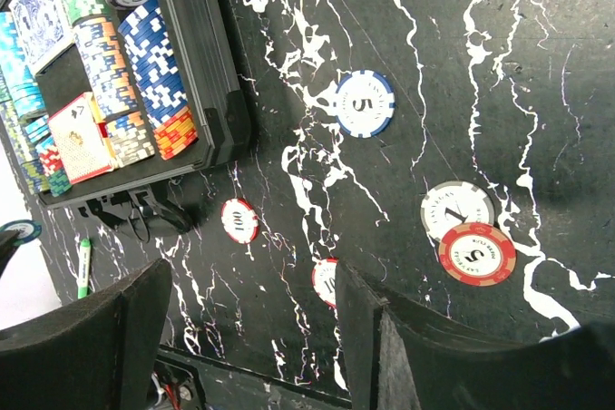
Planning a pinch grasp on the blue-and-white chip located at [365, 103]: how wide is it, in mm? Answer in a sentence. The width of the blue-and-white chip located at [365, 103] is 37 millimetres.
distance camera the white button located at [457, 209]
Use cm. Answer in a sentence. In camera coordinates, the white button located at [457, 209] has a depth of 22.4 centimetres.
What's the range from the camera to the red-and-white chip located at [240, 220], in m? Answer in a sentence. The distance from the camera to the red-and-white chip located at [240, 220] is 0.337 metres.
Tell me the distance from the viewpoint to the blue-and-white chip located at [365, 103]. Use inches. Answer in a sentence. Along the camera's viewing axis, the blue-and-white chip located at [365, 103] is 9.4 inches out.
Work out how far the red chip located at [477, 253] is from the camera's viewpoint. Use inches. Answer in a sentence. The red chip located at [477, 253] sits 8.7 inches from the camera.
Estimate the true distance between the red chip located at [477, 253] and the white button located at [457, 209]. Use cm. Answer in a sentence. As the crow flies, the red chip located at [477, 253] to the white button located at [457, 209] is 2.7 centimetres.
